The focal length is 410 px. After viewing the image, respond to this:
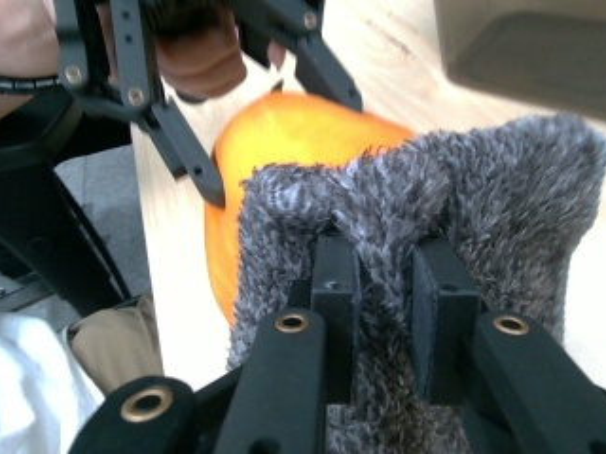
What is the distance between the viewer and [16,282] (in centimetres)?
130.5

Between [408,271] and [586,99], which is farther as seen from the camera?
[586,99]

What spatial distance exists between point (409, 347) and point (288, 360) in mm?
37

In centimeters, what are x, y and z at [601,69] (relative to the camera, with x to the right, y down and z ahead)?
(21.7, -11.5, 28.1)

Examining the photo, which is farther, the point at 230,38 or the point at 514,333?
the point at 230,38

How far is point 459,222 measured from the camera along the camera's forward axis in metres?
0.090

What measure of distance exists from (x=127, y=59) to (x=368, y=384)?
0.433 feet

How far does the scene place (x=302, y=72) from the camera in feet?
0.574

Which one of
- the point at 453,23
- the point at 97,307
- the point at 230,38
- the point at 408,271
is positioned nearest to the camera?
the point at 408,271

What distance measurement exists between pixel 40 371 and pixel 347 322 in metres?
0.328

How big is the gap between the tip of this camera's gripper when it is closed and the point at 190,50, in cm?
14.2

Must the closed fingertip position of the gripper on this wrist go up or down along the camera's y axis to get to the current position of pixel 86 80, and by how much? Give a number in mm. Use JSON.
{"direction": "up", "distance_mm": 59}

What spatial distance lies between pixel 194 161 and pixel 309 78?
6.4cm

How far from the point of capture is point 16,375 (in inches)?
11.72

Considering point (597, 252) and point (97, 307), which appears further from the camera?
point (97, 307)

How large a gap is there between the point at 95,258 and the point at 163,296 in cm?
27.2

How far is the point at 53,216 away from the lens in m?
0.427

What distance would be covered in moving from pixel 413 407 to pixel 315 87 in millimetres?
130

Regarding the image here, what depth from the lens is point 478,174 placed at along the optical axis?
89 millimetres

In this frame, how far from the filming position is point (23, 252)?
1.468 ft

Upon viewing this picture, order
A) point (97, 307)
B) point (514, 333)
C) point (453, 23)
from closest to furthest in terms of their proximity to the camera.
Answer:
point (514, 333) → point (453, 23) → point (97, 307)

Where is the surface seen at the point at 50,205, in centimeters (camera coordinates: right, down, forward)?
(-24.1, -2.1, 41.3)

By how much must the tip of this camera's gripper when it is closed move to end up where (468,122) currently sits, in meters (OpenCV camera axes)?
(0.102, -0.085, 0.177)

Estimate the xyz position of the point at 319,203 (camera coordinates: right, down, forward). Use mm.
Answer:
(4, -5, 85)

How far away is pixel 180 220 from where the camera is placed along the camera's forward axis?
0.993ft

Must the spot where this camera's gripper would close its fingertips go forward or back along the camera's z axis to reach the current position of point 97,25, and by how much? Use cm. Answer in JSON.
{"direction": "forward", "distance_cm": 6.0}

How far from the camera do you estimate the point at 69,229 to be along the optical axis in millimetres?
451
